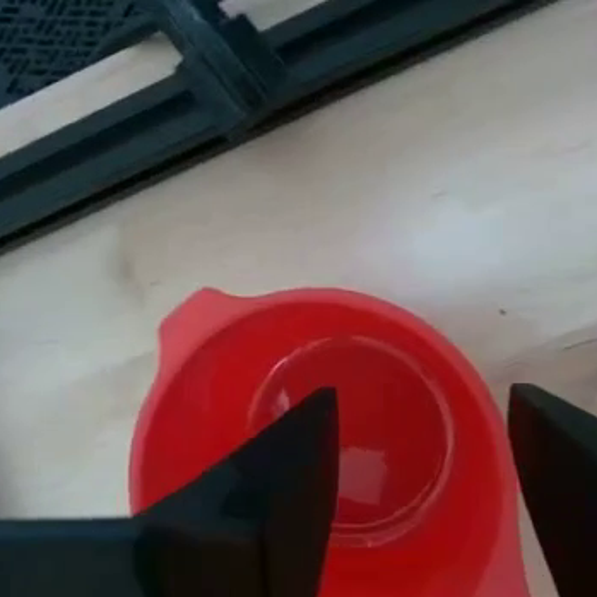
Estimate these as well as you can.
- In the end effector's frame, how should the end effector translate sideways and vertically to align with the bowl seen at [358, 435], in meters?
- Left by 0.014 meters and down by 0.034 meters.
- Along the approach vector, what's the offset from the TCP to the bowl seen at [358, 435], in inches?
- 1.8 inches.
